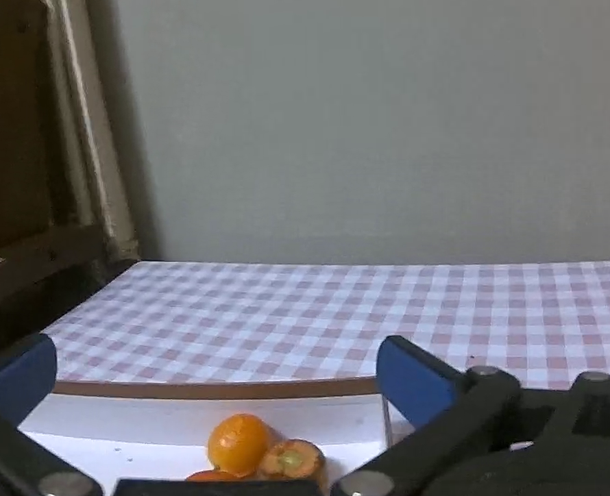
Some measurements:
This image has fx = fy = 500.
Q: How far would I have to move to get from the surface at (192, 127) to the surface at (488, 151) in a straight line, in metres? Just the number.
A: 0.349
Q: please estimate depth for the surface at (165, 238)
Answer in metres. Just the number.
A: 0.678
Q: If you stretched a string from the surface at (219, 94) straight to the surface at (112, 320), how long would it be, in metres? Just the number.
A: 0.288
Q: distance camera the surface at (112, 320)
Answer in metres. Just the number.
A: 0.475
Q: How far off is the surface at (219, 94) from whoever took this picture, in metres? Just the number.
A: 0.577
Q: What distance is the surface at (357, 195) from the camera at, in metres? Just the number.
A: 0.556
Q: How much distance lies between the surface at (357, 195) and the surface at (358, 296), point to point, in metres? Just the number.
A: 0.134
